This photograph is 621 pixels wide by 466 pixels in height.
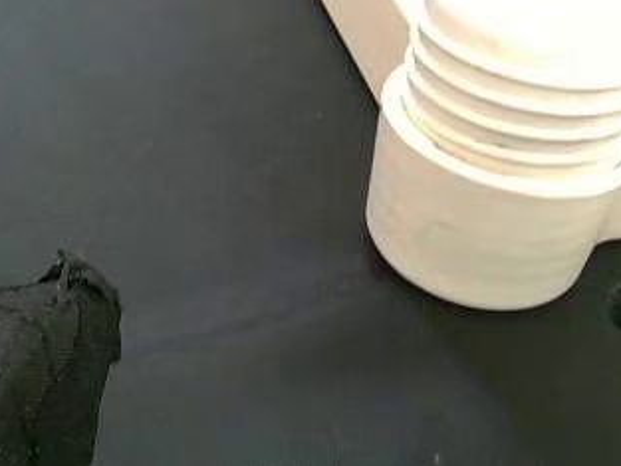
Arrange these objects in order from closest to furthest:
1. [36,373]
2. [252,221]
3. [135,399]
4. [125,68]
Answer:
1. [36,373]
2. [135,399]
3. [252,221]
4. [125,68]

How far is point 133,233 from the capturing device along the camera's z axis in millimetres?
191

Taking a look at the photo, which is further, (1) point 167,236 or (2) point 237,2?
(2) point 237,2

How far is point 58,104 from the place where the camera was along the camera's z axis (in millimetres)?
229

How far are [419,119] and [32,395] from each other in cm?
10.4

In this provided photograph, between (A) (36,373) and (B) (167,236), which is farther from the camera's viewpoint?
(B) (167,236)

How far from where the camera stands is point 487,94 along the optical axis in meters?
0.14

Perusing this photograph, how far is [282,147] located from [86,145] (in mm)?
53

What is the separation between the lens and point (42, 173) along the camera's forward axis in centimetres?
20.4

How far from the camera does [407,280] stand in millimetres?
187

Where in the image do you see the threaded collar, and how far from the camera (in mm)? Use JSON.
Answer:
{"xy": [522, 108], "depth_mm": 140}

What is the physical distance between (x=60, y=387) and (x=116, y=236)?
111mm

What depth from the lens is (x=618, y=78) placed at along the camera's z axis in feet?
0.45

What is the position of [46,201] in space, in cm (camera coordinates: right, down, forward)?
(-6.5, -0.8, 19.7)

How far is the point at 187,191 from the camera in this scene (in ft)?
0.67

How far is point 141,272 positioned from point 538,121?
9.2 centimetres

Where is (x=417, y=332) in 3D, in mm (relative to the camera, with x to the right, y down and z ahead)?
(23, 21, 176)

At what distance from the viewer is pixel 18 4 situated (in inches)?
10.62
